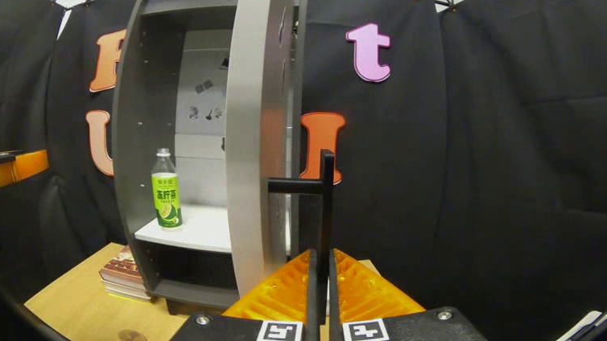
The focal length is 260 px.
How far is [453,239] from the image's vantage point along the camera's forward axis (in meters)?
0.971

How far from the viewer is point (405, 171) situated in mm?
1053

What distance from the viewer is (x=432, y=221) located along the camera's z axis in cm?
108.5

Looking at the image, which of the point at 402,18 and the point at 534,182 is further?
the point at 402,18

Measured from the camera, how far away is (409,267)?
43.82 inches

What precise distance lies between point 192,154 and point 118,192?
300 mm

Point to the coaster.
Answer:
(133, 338)

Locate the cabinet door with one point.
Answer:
(257,129)

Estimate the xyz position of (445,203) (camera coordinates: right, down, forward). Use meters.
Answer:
(0.654, 0.199, 1.064)

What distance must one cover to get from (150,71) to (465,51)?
1300 mm

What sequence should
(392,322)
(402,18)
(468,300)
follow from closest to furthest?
(392,322)
(468,300)
(402,18)

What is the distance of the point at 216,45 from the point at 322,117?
1.668 ft

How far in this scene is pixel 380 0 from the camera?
3.143ft

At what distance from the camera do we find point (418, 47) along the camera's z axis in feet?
3.267

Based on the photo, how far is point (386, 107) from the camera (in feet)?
3.322

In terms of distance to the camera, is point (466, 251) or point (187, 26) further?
point (466, 251)

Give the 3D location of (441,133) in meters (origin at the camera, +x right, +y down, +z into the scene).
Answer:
(0.633, -0.177, 1.046)

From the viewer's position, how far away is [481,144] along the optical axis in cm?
86.3

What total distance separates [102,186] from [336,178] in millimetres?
1046
